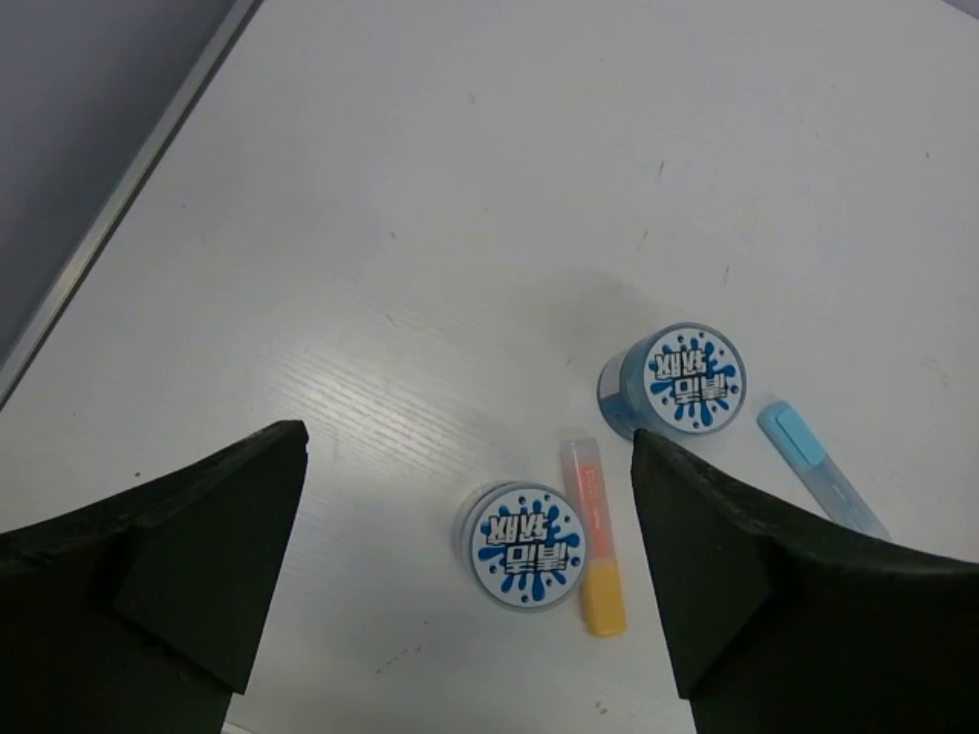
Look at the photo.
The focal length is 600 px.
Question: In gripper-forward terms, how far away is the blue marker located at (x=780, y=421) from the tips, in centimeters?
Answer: Still 14.3 cm.

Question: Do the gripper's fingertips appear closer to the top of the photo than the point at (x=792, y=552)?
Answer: Yes.

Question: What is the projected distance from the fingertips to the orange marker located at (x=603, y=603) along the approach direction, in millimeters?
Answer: 37 mm more.

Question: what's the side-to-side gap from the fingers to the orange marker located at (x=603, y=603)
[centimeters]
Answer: Estimate: 7.3 cm to the right.

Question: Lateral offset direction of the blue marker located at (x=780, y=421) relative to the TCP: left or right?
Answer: Right, judging by the image.

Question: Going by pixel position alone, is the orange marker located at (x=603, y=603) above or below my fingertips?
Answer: In the 2D image, the orange marker located at (x=603, y=603) is below the fingertips.

